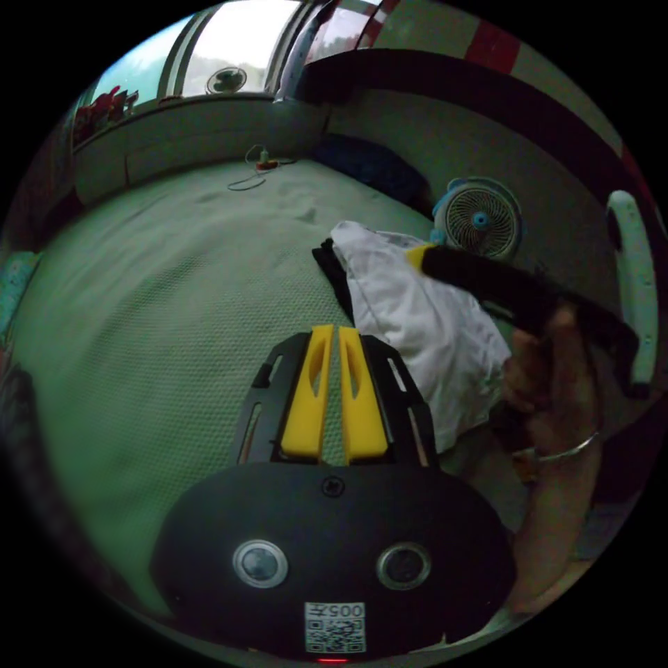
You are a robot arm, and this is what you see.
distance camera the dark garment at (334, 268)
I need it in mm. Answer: 320mm
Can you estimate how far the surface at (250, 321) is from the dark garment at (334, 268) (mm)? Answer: 161mm
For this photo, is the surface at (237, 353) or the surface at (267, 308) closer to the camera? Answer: The surface at (237, 353)
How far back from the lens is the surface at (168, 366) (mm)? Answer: 202mm
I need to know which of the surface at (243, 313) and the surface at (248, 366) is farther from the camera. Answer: The surface at (243, 313)
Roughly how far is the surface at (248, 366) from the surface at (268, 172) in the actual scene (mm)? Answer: 906mm
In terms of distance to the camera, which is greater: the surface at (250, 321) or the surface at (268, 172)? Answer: The surface at (268, 172)
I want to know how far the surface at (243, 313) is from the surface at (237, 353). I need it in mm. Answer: 64mm
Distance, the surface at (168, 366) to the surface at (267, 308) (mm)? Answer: 164mm
